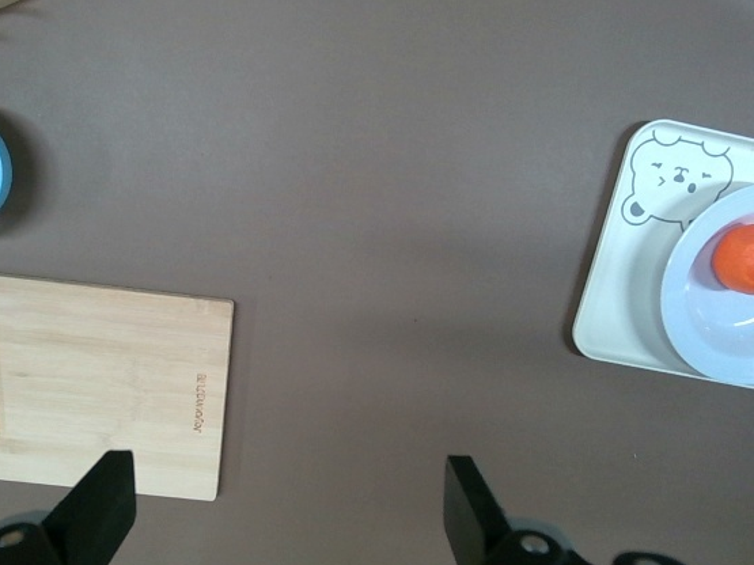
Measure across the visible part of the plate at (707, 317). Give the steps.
Actual span ≈ 18.9 cm
Edge pixels: (707, 209), (707, 376)
Span in the image = 376 − 209 = 167 px
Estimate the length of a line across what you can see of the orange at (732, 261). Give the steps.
Actual span ≈ 6.6 cm
Edge pixels: (732, 228), (732, 289)
Span in the image = 289 − 228 = 61 px
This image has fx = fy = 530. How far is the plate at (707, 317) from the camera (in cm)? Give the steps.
Distance from the camera = focal length × actual span / span in the image = 530 × 18.9 / 167 = 60.0 cm
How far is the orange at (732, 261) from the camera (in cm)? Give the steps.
Distance from the camera = focal length × actual span / span in the image = 530 × 6.6 / 61 = 57.3 cm
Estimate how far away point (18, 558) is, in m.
0.098
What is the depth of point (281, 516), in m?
0.627
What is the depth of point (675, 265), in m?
0.579
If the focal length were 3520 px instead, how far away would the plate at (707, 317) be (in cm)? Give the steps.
Distance from the camera = focal length × actual span / span in the image = 3520 × 18.9 / 167 = 398.4 cm
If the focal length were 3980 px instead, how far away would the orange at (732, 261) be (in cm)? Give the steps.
Distance from the camera = focal length × actual span / span in the image = 3980 × 6.6 / 61 = 430.6 cm
